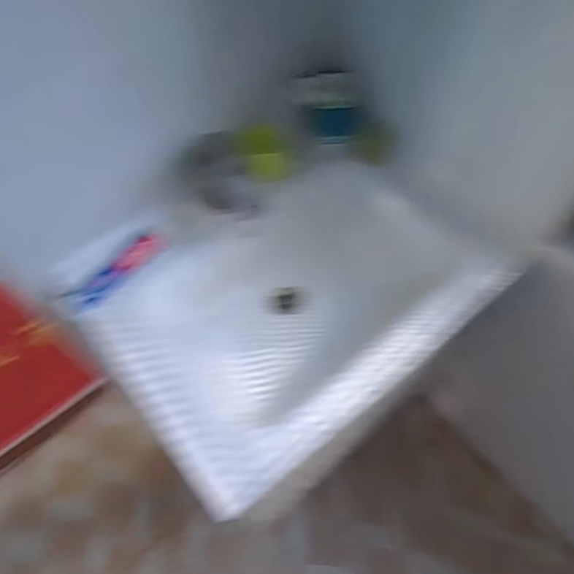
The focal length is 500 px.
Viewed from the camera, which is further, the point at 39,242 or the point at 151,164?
the point at 151,164

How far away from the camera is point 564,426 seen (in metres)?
1.042

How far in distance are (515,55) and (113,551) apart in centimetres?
136.5

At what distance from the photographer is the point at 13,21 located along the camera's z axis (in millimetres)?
685

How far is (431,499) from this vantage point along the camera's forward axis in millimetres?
1306

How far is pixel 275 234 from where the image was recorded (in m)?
0.906

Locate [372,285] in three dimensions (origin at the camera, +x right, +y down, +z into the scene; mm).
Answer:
(160, -3, 926)

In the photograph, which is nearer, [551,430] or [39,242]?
[39,242]

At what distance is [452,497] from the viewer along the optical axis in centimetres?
128.7

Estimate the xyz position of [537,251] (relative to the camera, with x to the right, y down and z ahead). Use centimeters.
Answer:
(39.6, -5.6, 78.6)

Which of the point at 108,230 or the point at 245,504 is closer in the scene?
the point at 245,504

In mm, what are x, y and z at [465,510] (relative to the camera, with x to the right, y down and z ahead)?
(457, 571, 1269)

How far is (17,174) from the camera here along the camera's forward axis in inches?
27.86

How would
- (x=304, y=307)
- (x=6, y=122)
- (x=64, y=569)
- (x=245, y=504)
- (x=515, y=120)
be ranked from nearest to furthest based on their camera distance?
(x=245, y=504) < (x=6, y=122) < (x=515, y=120) < (x=304, y=307) < (x=64, y=569)

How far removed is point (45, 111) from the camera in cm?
73.7

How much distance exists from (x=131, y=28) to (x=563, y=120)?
0.684 m

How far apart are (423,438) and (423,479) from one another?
0.107 meters

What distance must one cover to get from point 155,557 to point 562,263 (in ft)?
3.693

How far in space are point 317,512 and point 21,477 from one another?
80.7 cm

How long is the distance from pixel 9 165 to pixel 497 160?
0.739m

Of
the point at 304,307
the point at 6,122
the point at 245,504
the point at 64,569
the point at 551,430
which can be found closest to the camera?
the point at 245,504

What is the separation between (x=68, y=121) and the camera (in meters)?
0.764

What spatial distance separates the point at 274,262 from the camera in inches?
35.93
